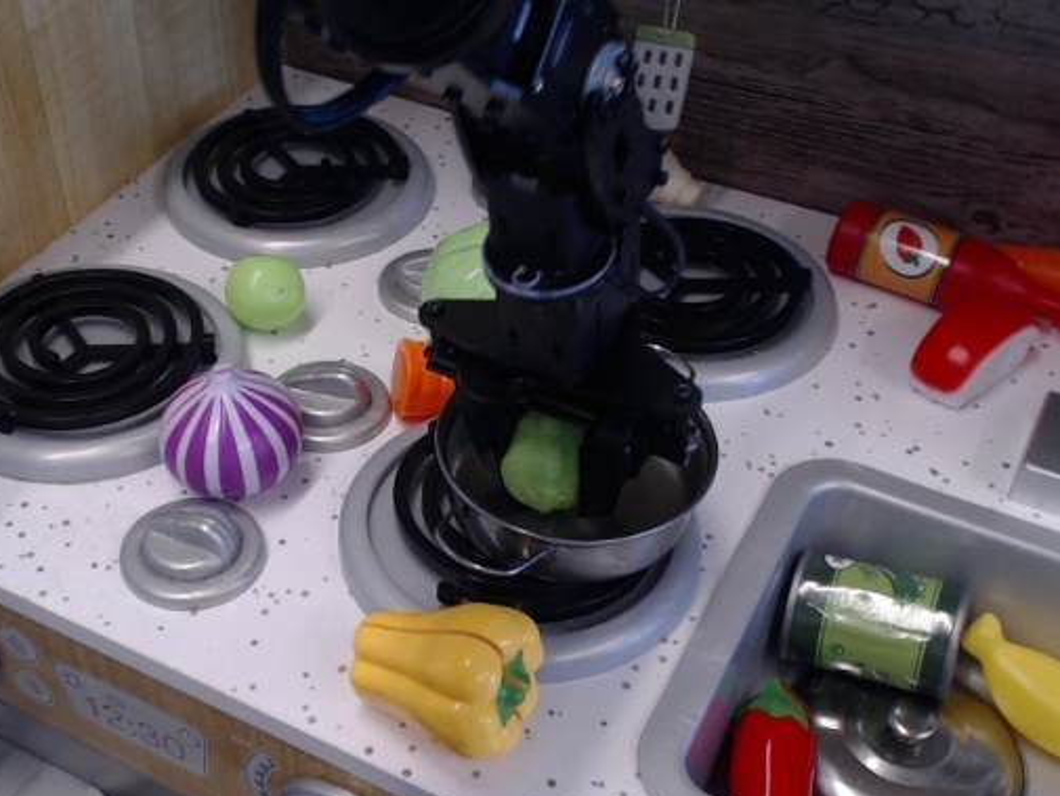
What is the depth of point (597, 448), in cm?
41.9
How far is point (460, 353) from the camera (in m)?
0.446
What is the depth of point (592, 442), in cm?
41.8
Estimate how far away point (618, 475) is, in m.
0.425
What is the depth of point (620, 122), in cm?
33.5
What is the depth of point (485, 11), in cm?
25.5
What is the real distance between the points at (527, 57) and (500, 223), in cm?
7.5
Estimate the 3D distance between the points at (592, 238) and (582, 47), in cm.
7.2
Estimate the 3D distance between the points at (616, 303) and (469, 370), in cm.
5.6
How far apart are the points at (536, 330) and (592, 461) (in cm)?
5.4
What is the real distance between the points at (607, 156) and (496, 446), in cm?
14.6
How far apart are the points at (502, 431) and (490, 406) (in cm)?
2.1
